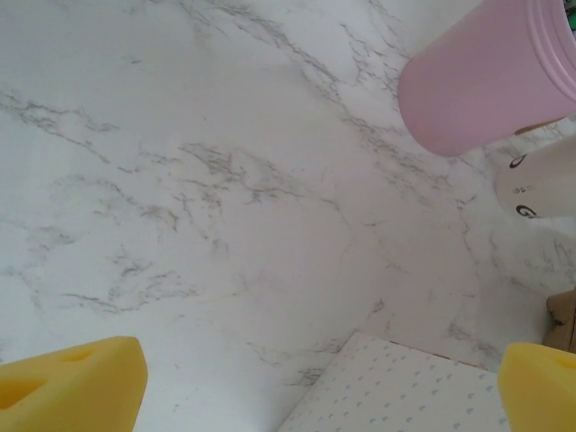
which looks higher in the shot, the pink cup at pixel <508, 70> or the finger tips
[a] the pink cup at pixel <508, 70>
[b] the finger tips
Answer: a
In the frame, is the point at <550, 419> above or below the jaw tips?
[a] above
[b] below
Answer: b
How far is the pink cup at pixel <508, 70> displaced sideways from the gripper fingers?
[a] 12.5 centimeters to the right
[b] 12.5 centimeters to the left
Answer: a
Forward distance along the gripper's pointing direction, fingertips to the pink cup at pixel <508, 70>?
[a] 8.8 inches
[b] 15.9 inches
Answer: a
